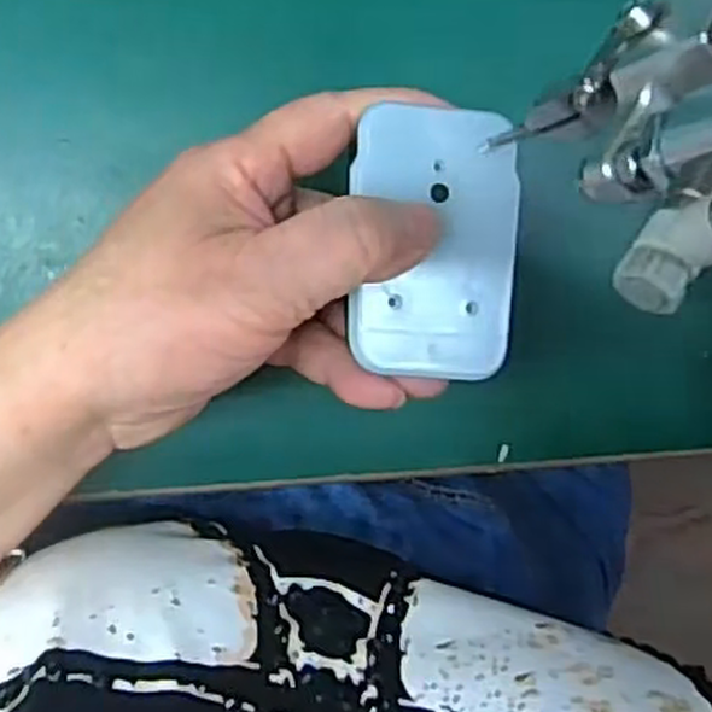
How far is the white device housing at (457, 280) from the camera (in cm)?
24.3
